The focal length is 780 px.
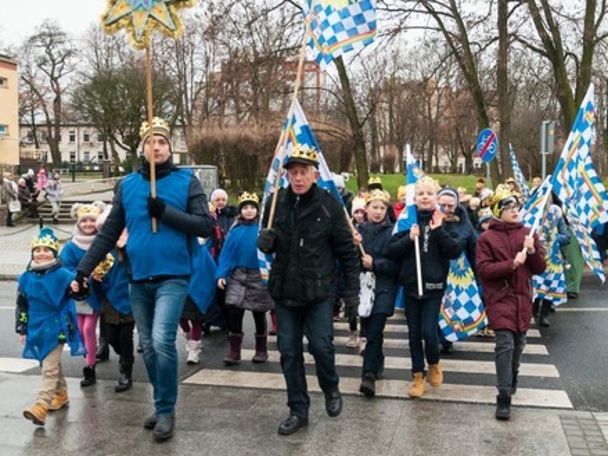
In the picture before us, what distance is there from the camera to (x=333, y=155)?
3322 cm

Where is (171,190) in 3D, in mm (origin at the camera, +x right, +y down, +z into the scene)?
(-978, -275, 5696)

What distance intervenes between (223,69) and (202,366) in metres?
22.4

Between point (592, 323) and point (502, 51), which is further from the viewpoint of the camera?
point (502, 51)

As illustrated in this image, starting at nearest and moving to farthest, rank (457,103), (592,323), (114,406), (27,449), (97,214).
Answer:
(27,449), (114,406), (97,214), (592,323), (457,103)

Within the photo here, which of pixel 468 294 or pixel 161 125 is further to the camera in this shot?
pixel 468 294

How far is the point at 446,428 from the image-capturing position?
585 cm

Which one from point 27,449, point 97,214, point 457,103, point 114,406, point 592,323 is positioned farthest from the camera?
point 457,103

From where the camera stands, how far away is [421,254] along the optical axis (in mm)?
6831

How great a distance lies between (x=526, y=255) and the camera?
6418mm

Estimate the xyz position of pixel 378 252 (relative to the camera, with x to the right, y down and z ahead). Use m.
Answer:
(0.69, 0.23, 7.23)

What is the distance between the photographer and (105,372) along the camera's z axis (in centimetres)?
775

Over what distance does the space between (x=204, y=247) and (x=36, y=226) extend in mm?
18968

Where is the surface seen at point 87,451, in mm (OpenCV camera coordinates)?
(-1491, 1538, 5336)

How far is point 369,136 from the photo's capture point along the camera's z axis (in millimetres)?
64256

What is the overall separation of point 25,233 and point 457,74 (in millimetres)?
16826

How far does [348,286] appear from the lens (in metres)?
5.93

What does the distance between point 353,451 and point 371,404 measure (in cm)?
124

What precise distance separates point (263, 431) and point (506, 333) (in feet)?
6.98

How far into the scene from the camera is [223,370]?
782 cm

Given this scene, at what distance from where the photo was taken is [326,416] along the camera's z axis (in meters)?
6.11

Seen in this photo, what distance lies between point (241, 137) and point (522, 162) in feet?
88.6
